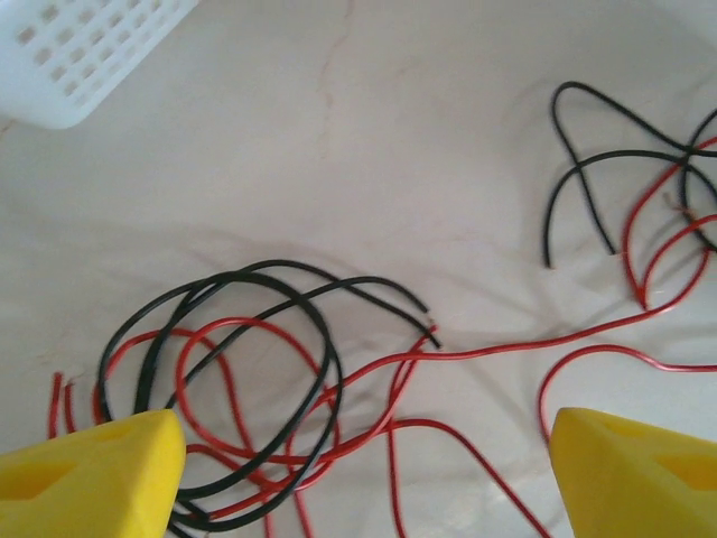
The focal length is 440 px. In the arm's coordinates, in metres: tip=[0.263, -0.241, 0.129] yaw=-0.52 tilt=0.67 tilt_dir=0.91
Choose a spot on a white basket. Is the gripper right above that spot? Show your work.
White basket: at (68, 50)
Spot straight below the gripper: (340, 397)
Offset right in the image ≈ -0.104 m
Offset up in the image ≈ 0.129 m
Image right, in the arm's axes = (cos(yaw), sin(yaw)) = (cos(-0.52), sin(-0.52)) = (0.868, -0.497)
Image up, in the arm's axes = (-sin(yaw), cos(yaw)) = (0.497, 0.868)
Move = offset right × image right + offset up × image up = -0.104 × (0.868, -0.497) + 0.129 × (0.497, 0.868) = (-0.026, 0.164) m
Target = tip + move = (0.263, -0.241) + (-0.026, 0.164) = (0.237, -0.077) m
Length of the move = √((-0.026)² + 0.164²) = 0.166 m
Lined up (within 0.02 m)? 0.166 ≥ 0.02, so no
